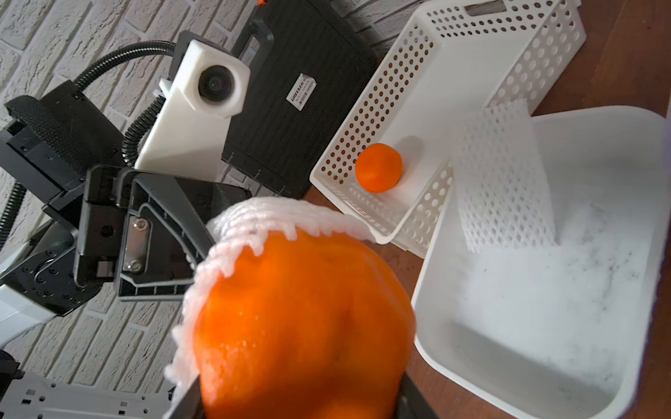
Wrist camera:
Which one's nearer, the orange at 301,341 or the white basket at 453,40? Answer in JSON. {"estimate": "orange"}
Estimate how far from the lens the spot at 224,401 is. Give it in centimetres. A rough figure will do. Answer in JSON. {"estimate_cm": 7}
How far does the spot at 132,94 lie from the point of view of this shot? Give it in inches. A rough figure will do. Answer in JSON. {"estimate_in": 24}
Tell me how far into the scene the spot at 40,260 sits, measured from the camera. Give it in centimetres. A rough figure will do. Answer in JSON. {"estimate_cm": 21}
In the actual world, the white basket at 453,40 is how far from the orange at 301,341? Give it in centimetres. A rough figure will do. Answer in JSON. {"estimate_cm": 59}
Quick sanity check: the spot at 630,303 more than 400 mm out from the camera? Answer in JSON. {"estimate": false}
